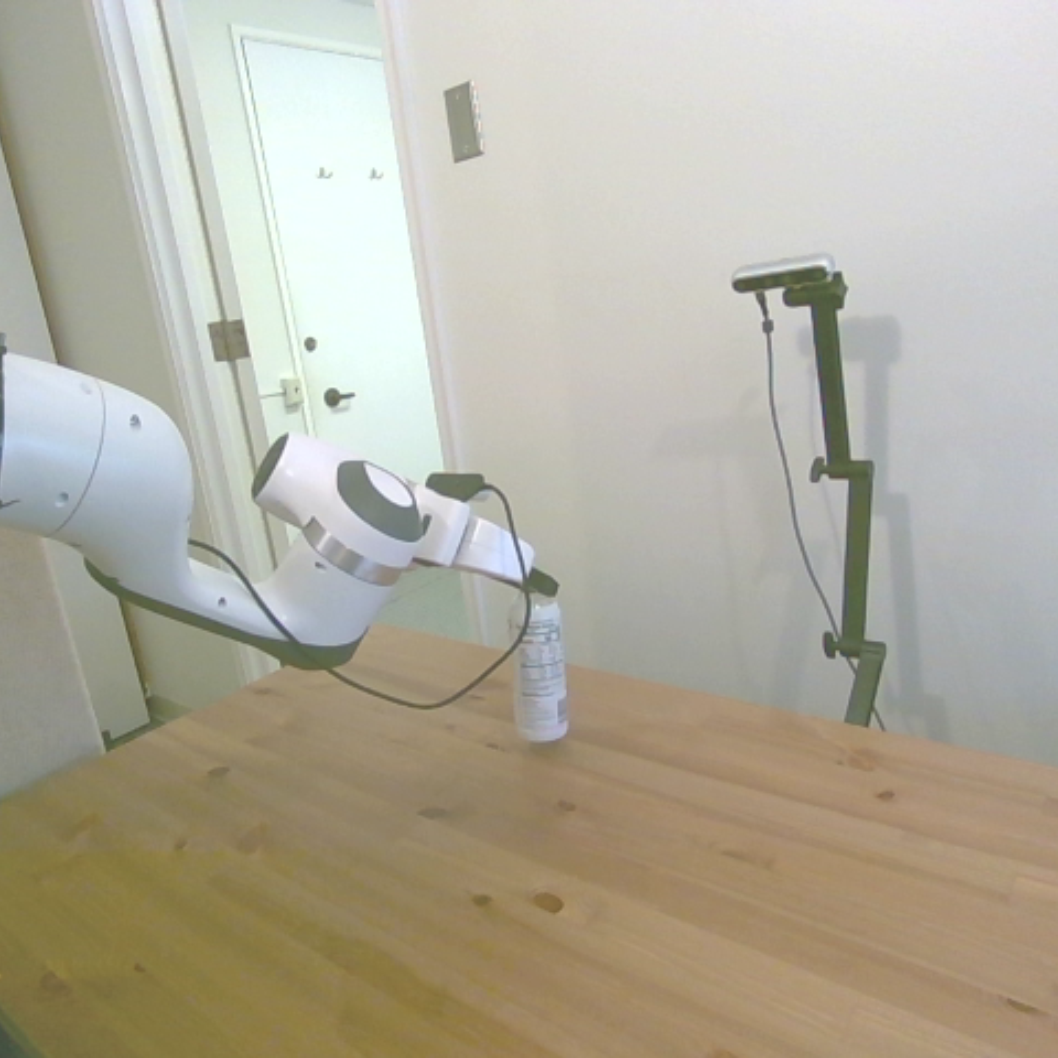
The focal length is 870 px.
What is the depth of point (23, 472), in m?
0.503
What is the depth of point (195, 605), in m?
0.657
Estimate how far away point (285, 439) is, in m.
0.779
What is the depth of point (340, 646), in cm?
75.1
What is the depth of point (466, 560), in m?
0.816
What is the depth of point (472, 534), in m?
0.820
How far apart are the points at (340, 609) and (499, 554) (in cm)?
16.8
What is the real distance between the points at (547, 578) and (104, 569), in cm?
48.0
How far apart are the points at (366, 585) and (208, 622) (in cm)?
13.0
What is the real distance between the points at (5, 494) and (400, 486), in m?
0.331
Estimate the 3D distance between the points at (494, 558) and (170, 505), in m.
0.327
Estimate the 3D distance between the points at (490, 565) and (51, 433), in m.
0.412
